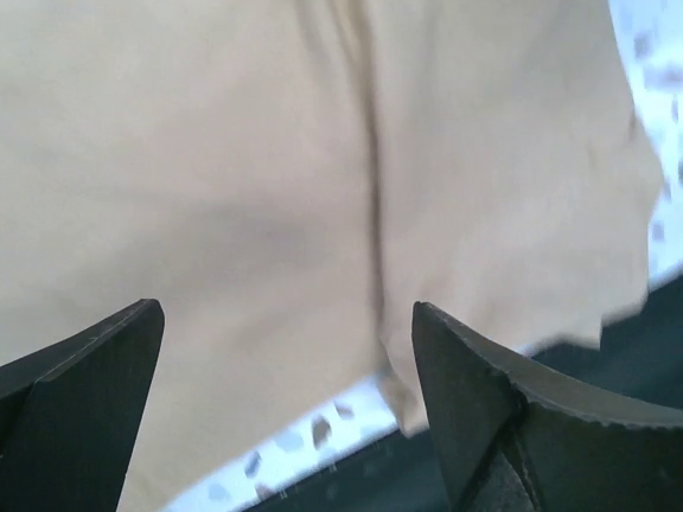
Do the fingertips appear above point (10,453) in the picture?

Yes.

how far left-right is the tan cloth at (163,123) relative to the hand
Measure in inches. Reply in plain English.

It's 2.7 inches to the left.

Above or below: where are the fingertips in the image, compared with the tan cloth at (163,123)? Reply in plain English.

The fingertips appear below the tan cloth at (163,123) in the image.

